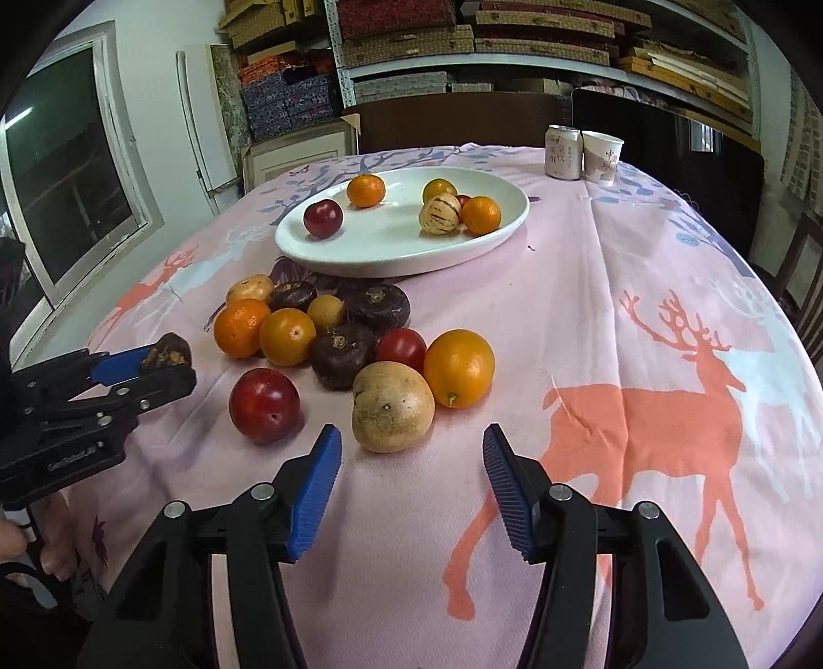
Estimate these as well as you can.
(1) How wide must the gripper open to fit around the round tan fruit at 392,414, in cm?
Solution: About 3.5 centimetres
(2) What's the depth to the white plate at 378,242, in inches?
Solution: About 11.4 inches
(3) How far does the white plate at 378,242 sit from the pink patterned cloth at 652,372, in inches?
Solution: About 10.0 inches
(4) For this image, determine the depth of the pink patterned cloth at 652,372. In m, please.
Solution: About 0.153 metres
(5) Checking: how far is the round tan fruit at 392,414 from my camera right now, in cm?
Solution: About 12.9 centimetres
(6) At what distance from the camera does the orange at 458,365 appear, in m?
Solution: About 0.146 metres
